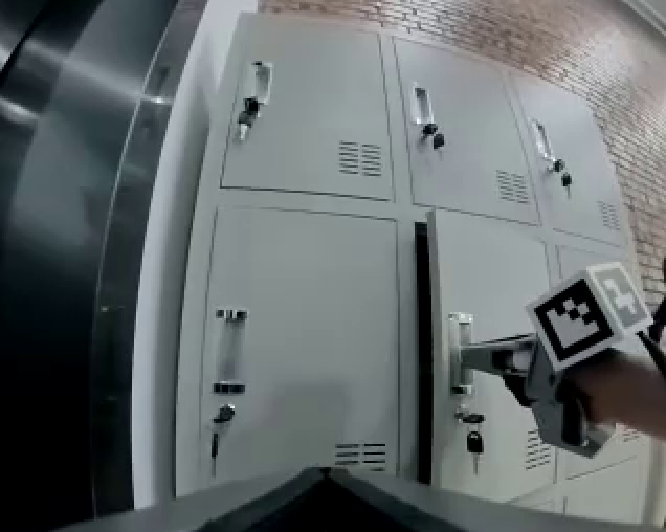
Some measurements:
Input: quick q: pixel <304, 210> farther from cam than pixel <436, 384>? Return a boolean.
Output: True
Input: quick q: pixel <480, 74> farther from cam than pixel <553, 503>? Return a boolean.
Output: True
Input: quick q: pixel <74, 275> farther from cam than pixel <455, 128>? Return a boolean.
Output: False
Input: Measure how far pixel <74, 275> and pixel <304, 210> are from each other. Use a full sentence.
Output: Measured point to point, pixel <74, 275> and pixel <304, 210> are 30.5 cm apart.
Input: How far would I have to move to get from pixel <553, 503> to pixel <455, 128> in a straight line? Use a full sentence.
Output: Taking depth into account, pixel <553, 503> and pixel <455, 128> are 67.9 cm apart.
